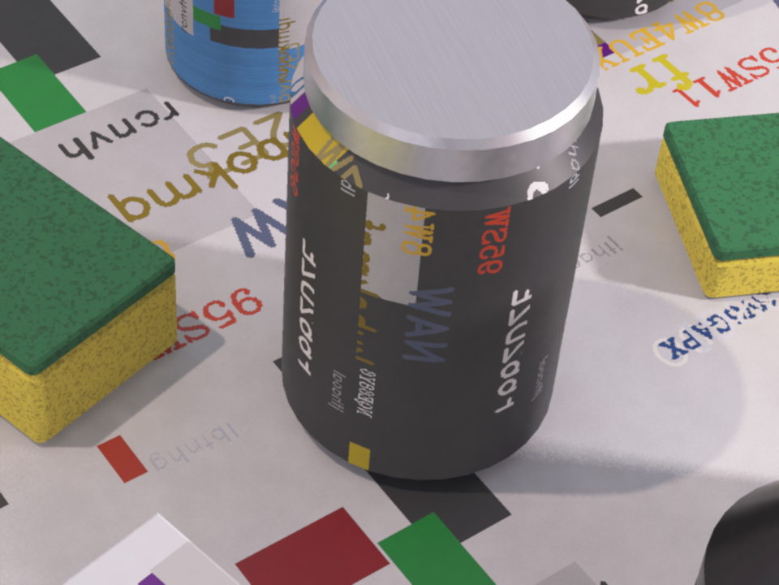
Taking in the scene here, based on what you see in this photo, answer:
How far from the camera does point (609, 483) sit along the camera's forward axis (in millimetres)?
593

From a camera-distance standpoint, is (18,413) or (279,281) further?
(279,281)

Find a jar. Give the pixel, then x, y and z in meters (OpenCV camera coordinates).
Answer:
(434,225), at (0.012, -0.017, 0.504)

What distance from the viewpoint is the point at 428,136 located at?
48.9 centimetres

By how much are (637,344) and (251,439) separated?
0.431ft

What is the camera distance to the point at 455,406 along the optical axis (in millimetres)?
558

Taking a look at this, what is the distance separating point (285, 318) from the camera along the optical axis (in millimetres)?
581

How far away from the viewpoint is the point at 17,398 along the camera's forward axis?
1.899 feet

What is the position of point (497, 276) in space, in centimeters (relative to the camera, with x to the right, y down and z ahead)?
(2.9, -0.4, 52.1)

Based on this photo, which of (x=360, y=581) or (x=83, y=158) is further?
(x=83, y=158)

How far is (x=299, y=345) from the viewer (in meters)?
0.571

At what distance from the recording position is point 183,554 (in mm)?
338

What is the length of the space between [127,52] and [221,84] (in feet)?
0.159

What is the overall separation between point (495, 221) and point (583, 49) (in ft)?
0.175

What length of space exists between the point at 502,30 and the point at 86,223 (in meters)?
0.157

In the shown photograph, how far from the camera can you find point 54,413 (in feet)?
1.914

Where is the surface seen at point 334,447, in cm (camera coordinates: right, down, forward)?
(-1.6, 4.7, 58.4)

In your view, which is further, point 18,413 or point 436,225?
point 18,413
